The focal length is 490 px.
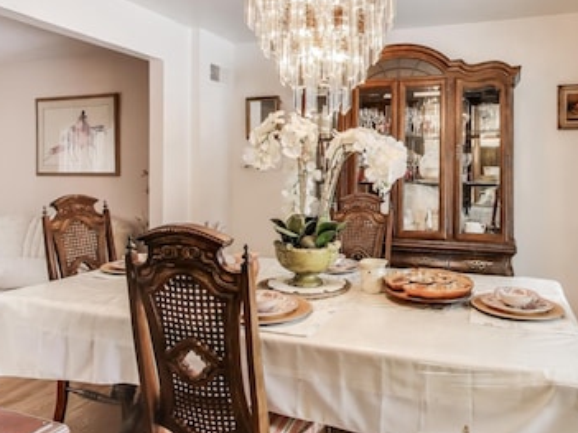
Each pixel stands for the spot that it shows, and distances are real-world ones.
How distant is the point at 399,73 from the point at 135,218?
2688 mm

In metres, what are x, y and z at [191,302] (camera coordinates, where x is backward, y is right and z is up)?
(-1.28, -0.25, -0.22)

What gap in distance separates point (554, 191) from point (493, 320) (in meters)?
2.17

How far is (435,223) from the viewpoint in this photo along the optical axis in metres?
3.18

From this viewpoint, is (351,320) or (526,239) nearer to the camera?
(351,320)

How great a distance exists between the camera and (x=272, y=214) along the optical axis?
412 centimetres

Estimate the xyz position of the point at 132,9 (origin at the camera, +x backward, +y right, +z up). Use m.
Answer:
(-3.26, -1.00, 1.34)

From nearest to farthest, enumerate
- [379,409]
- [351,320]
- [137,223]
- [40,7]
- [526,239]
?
[379,409] → [351,320] → [40,7] → [526,239] → [137,223]

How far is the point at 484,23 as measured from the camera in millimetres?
3396

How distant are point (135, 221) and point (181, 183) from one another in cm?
79

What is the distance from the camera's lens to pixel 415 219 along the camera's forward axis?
3.25 m

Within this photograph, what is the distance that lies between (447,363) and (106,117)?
4246 millimetres

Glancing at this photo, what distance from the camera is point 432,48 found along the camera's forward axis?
3447 mm

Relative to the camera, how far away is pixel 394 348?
129 centimetres

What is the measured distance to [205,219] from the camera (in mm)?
4032

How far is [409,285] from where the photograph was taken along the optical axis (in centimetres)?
176

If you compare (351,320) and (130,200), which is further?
(130,200)

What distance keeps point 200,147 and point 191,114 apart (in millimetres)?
257

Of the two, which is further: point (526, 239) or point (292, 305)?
point (526, 239)

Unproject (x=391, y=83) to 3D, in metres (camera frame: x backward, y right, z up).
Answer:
(-3.25, 0.69, 0.89)

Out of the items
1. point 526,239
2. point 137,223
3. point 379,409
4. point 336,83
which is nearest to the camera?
point 379,409

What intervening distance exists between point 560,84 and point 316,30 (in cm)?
213

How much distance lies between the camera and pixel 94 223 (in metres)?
2.45
